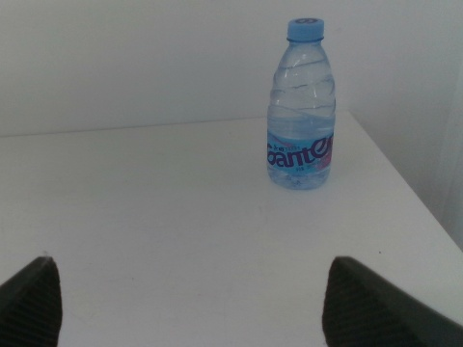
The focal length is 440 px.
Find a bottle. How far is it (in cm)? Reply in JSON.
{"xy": [301, 106], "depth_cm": 40.8}
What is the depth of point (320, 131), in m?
0.42
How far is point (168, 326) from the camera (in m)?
0.32
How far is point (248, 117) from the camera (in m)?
0.63
